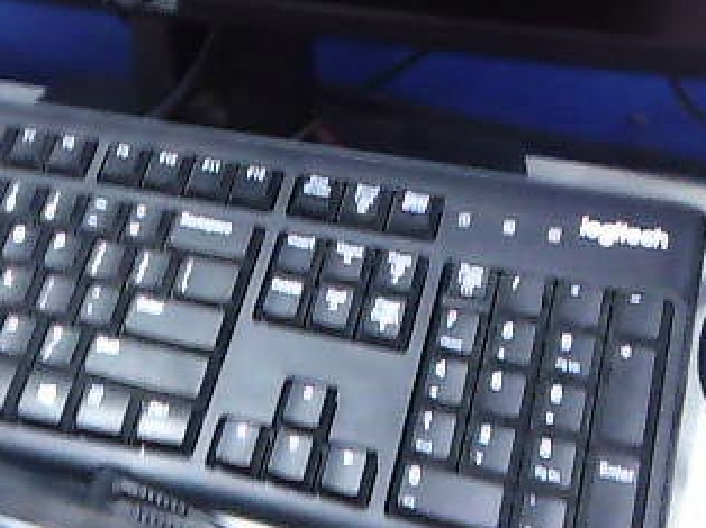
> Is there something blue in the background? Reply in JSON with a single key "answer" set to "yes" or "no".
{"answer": "yes"}
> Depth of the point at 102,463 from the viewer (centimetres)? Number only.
35.7
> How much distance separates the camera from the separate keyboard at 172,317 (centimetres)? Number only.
37.9
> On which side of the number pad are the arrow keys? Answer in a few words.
to the left of it
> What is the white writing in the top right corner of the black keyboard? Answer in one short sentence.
It is the Logitech brand name.
